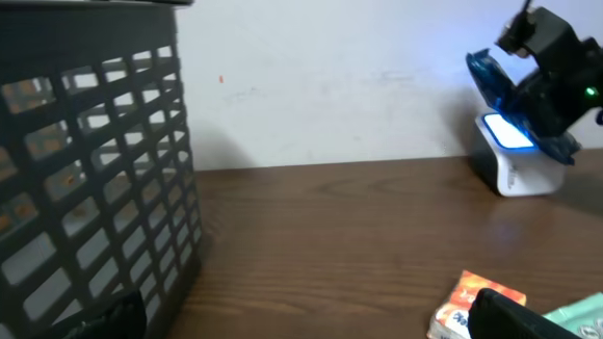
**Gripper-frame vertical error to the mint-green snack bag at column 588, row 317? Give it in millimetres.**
The mint-green snack bag is 142 mm down.

